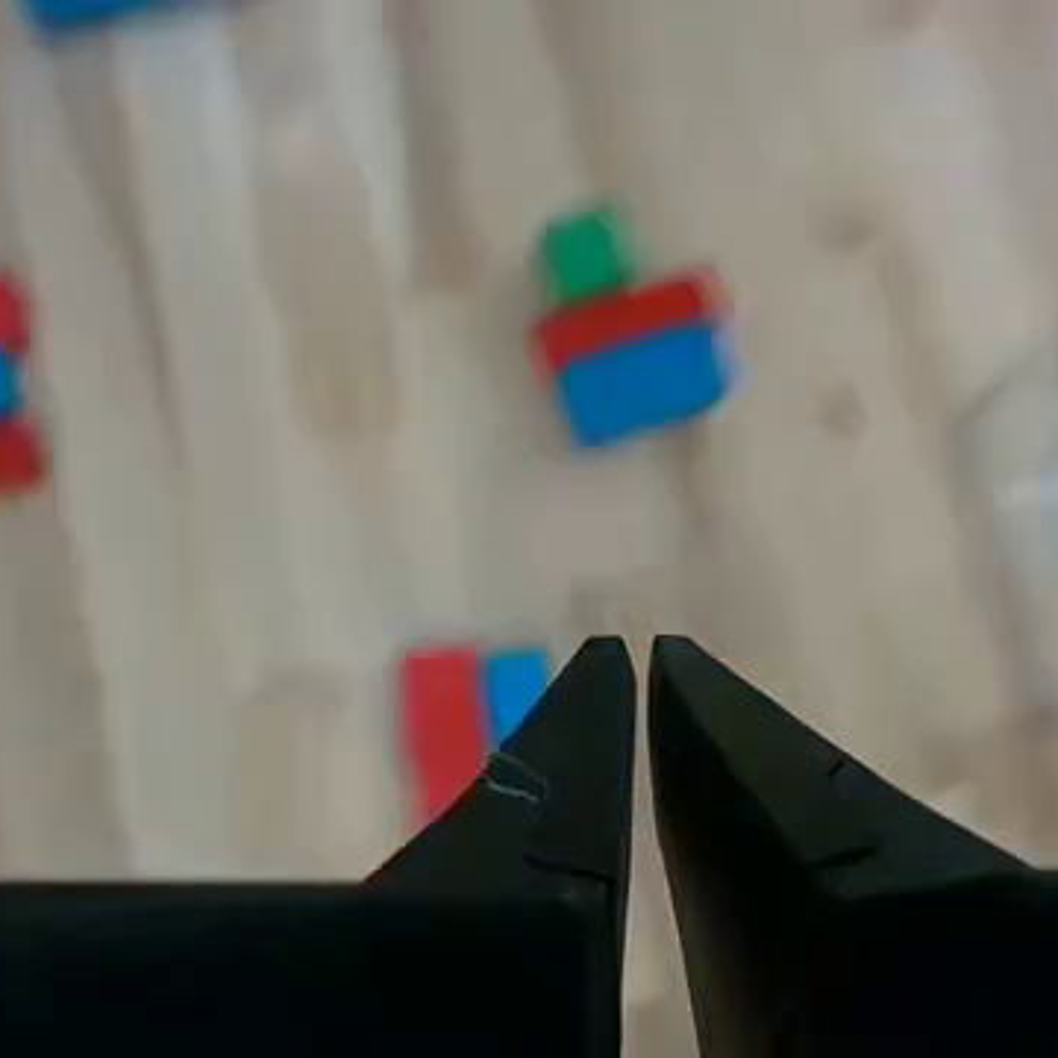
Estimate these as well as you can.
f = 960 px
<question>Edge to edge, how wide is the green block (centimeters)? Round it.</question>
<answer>3 centimeters</answer>
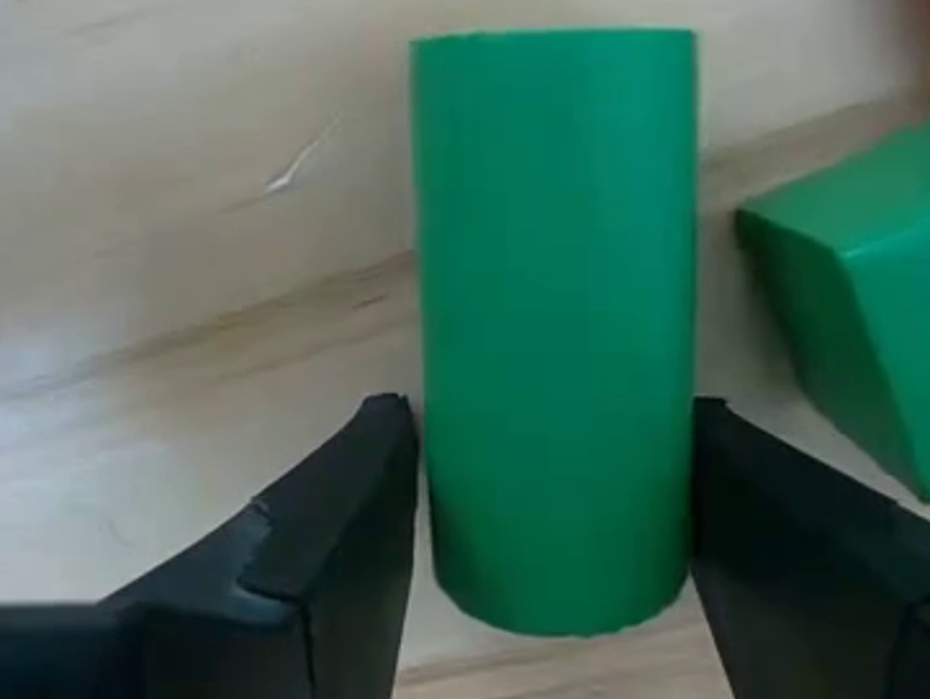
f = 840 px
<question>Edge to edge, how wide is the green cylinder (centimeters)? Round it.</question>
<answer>3 centimeters</answer>
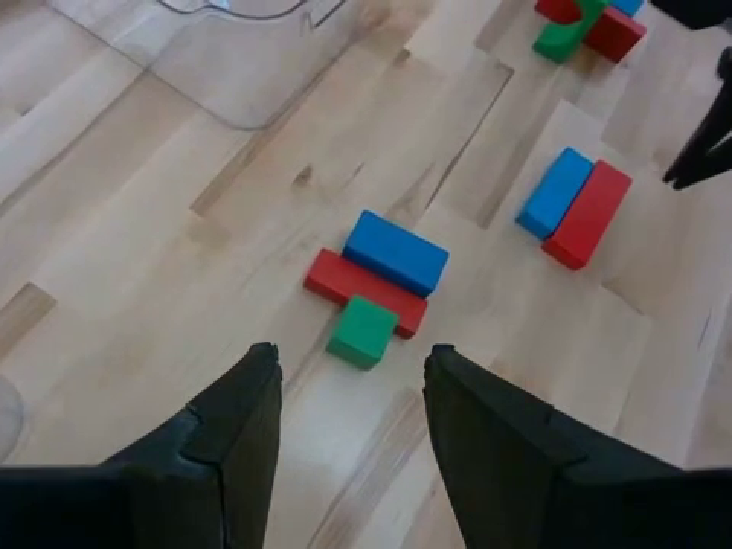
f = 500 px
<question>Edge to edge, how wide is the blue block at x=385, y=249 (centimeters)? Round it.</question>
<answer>3 centimeters</answer>
